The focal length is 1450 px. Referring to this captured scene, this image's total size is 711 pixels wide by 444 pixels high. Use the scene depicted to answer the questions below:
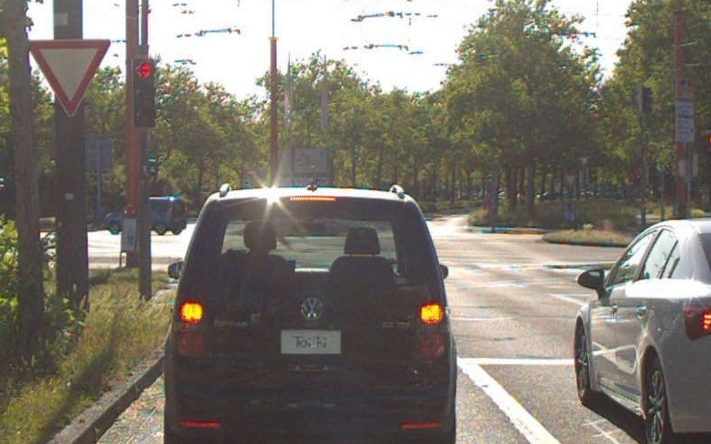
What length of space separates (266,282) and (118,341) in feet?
13.3

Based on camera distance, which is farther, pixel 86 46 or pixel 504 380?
pixel 86 46

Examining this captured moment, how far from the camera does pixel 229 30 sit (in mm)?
32625

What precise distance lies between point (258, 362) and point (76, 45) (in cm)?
715

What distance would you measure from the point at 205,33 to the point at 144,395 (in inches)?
867

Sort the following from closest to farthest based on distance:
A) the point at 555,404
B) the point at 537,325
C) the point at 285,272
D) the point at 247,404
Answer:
1. the point at 247,404
2. the point at 285,272
3. the point at 555,404
4. the point at 537,325

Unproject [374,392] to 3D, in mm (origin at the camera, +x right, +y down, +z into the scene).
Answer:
(105, 891, 7960)

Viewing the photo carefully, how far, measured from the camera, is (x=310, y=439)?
8.18 meters

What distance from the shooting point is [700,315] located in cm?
849

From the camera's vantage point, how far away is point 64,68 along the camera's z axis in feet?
47.1

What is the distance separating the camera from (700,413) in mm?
8480

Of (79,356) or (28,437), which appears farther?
(79,356)

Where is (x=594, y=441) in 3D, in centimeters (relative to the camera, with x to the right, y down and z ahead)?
(155, 136, 949)

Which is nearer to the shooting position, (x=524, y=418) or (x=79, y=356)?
(x=524, y=418)

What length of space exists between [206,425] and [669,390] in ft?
9.78

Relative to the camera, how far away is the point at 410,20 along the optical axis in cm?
3641

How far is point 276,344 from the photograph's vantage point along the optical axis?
7620 mm

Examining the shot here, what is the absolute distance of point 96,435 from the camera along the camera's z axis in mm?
9335

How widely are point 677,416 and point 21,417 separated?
4040 mm

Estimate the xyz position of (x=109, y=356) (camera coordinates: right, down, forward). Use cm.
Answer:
(-221, 115, 1294)

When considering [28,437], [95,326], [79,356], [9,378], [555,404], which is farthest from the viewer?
[95,326]

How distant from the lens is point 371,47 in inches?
1449

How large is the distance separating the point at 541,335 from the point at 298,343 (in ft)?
33.9
